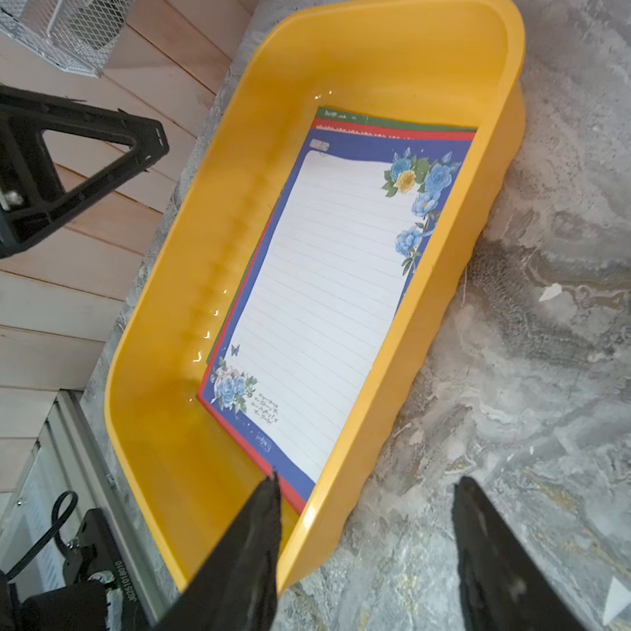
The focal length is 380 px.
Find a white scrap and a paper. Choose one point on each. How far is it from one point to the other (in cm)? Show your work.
White scrap: pixel (622, 596), depth ≈ 16.3 cm
Paper: pixel (362, 202), depth ≈ 30.3 cm
Difference across the image ≈ 21.5 cm
Depth difference = 30.3 − 16.3 = 14.0 cm
Distance = √(difference across the image² + depth difference²) = √(21.5² + 14.0²) = 25.7 cm
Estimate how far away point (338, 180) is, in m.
0.324
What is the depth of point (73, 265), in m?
0.503
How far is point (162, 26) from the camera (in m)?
0.493
